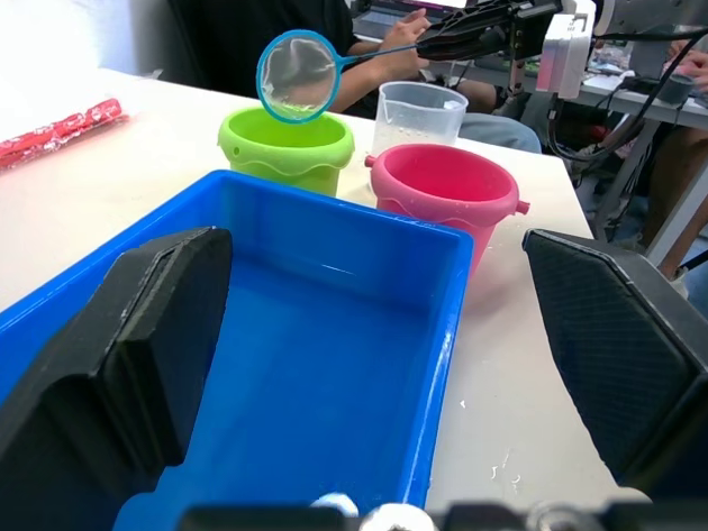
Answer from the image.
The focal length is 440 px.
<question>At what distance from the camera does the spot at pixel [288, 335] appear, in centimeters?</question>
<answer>Roughly 28.8 cm</answer>
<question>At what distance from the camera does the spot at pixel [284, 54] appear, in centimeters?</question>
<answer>Roughly 35.8 cm</answer>
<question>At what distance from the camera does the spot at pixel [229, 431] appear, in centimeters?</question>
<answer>Roughly 22.4 cm</answer>
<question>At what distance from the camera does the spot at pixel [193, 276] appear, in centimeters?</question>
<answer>Roughly 7.2 cm</answer>
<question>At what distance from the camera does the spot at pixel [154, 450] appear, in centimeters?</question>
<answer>Roughly 6.6 cm</answer>
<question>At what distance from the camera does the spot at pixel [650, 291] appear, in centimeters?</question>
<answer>Roughly 6.4 cm</answer>
